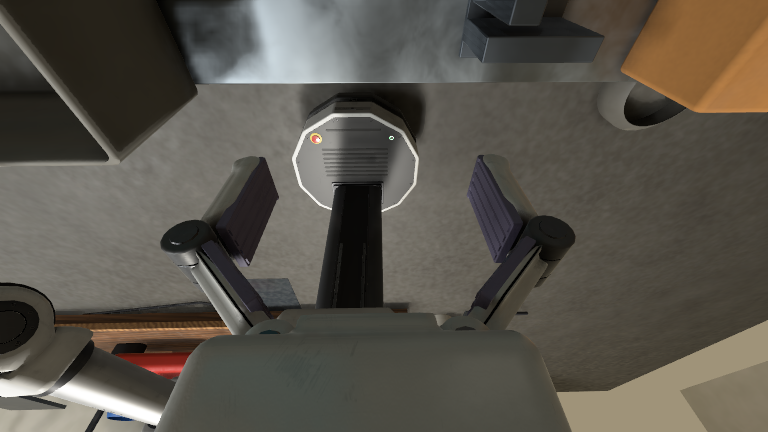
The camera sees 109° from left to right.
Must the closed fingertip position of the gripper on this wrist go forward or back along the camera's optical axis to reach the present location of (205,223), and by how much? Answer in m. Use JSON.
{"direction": "back", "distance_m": 0.040}

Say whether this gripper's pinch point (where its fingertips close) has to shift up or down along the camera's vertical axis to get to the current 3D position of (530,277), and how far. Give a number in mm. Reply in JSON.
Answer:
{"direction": "down", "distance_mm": 39}

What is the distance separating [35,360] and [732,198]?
2.995 meters

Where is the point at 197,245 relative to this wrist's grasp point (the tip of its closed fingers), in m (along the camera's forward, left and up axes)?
(-0.047, 0.054, -0.029)

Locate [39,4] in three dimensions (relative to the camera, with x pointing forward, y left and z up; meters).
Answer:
(0.213, 0.266, 0.163)

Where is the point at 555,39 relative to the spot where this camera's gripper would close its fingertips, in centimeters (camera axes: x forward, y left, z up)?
(14.3, -17.8, 15.8)

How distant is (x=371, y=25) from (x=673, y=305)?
13.139 ft

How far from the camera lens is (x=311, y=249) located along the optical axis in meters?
2.033

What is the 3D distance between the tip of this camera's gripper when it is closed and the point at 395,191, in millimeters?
1192

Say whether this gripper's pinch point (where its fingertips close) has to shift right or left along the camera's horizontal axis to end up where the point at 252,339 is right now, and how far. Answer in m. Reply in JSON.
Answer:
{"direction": "left", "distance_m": 0.021}

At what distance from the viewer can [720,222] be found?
1.914m

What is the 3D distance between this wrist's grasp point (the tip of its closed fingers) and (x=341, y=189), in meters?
1.137

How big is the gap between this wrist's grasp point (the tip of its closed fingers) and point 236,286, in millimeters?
78

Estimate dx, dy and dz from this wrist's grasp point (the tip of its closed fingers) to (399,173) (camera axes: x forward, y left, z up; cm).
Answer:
(111.3, -7.6, 17.2)

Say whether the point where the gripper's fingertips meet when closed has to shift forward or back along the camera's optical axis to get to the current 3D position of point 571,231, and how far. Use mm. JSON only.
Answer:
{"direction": "back", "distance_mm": 43}

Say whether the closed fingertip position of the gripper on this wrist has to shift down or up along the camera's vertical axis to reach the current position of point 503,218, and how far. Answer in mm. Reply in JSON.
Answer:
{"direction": "down", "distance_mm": 21}

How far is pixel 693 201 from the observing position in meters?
1.765

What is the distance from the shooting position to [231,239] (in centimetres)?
9.9

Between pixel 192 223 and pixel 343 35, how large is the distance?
0.354 metres

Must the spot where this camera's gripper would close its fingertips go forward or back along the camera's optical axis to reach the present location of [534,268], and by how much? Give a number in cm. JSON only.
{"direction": "back", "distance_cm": 4.5}
